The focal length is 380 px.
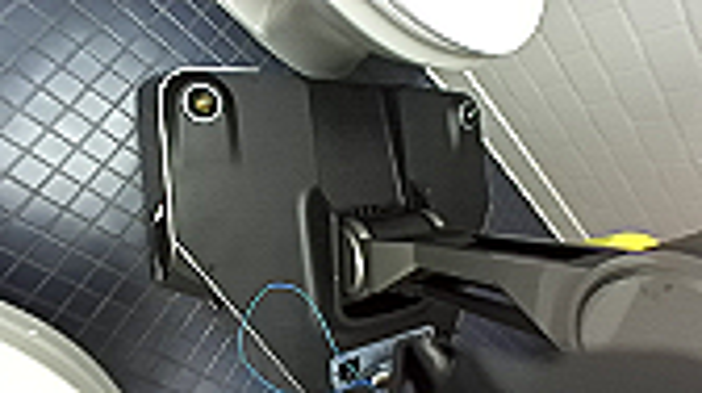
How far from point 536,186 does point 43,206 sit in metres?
1.336

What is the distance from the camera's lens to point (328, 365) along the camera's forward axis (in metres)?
0.606

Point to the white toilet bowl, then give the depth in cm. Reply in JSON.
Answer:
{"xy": [419, 31], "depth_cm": 50.7}

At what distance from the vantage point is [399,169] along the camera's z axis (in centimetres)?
74.1

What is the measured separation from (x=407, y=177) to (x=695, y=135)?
663mm

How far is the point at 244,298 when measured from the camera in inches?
21.17

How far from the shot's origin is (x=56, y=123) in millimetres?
612

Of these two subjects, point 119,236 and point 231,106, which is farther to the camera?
point 119,236

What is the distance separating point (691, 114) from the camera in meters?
0.785

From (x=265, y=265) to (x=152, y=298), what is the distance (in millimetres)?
273

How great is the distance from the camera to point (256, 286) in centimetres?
54.9

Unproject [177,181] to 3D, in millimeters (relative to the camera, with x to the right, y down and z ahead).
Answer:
(-225, -34, 501)

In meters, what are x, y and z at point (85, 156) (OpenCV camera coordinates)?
(-0.440, -0.085, 0.631)

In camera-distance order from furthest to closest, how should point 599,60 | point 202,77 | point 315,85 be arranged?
point 599,60 > point 315,85 > point 202,77

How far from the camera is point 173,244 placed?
19.41 inches

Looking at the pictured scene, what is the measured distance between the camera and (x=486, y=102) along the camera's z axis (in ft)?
3.603

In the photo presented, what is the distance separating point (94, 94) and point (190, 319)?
0.439 meters

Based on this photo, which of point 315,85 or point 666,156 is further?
point 666,156
